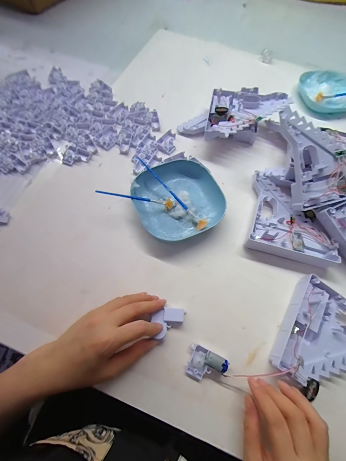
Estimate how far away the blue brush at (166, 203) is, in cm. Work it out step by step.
Opposite edges: (95, 192), (173, 201)
Real span across the view ~ 12.5 cm
Span in the image = sqrt((173 - 95)**2 + (201 - 192)**2) = 79 px
Focal length ~ 220 px
Distance from the camera = focal length * real span / span in the image = 220 * 12.5 / 79 = 34.8 cm
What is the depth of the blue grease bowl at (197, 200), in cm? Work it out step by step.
Opposite edges: (137, 214), (218, 184)
Real span across the view ~ 14.5 cm
Span in the image = sqrt((218 - 137)**2 + (214 - 184)**2) = 86 px
Distance from the camera = focal length * real span / span in the image = 220 * 14.5 / 86 = 37.1 cm
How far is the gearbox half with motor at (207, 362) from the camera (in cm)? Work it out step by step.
Opposite edges: (191, 346), (228, 365)
Real span across the view ~ 5.4 cm
Span in the image = sqrt((228 - 191)**2 + (365 - 346)**2) = 42 px
Distance from the camera = focal length * real span / span in the image = 220 * 5.4 / 42 = 28.3 cm
